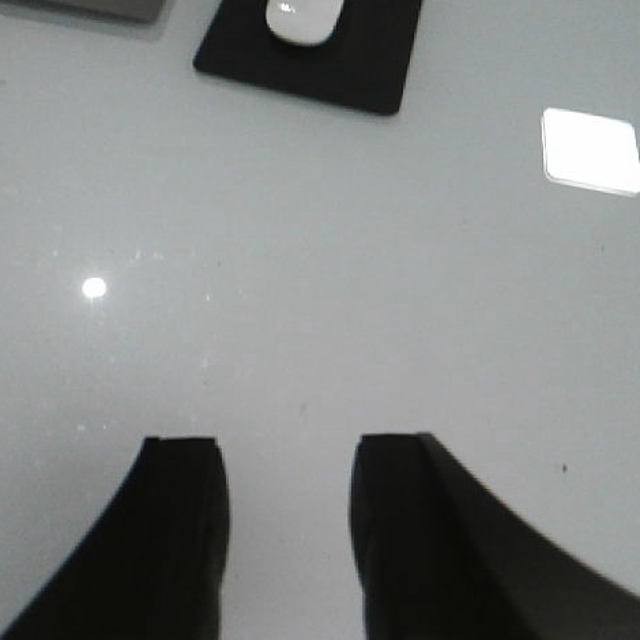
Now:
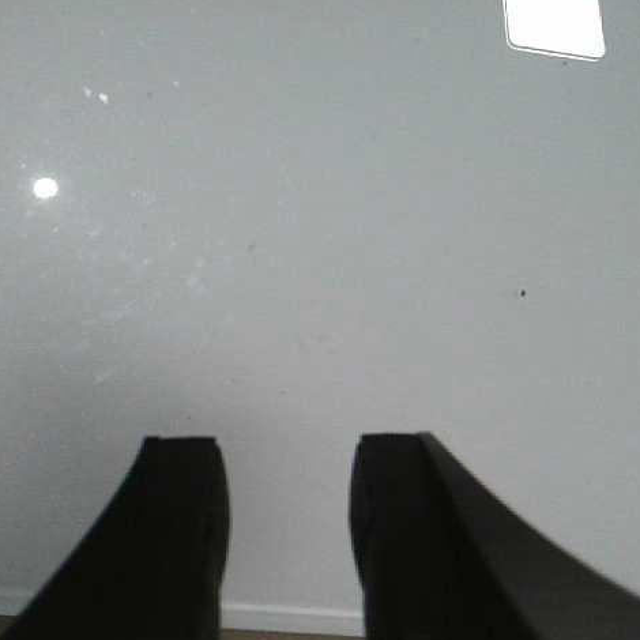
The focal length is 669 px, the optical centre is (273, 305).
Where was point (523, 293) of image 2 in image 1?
[565, 470]
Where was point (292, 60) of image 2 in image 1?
[347, 234]
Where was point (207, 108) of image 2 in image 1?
[269, 276]
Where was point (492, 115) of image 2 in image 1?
[532, 292]
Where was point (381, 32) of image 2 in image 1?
[429, 210]
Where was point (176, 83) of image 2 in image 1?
[242, 252]
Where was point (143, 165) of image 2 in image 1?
[208, 327]
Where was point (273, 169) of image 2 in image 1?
[326, 335]
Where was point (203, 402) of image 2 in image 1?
[251, 565]
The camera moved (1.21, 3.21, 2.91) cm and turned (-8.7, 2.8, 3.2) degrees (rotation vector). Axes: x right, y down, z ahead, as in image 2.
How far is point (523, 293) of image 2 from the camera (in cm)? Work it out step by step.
In image 1: (565, 470)
Lens distortion: small
With the camera's turn undone = (565, 470) rotated by (8.7, -2.8, -3.2) degrees = (526, 348)
Parallax in y = 348 - 293 = 55 px
Pixels from centre = 348 - 305 = 43 px
Depth = (focal length * move down - pixels from centre * move ahead) / parallax = (669 * 3.21 - 43 * 2.91) / 55 = (2147.49 - 125.13) / 55 = 2022.36 / 55 = 36.8 cm
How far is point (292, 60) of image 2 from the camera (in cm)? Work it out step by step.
In image 1: (347, 234)
Lens distortion: small
With the camera's turn undone = (347, 234) rotated by (8.7, -2.8, -3.2) degrees = (309, 126)
Parallax in y = 126 - 60 = 66 px
Pixels from centre = 126 - 305 = -179 px
Depth = (focal length * move down - pixels from centre * move ahead) / parallax = (669 * 3.21 - (-179) * 2.91) / 66 = (2147.49 - (-520.89)) / 66 = 2668.38 / 66 = 40.4 cm
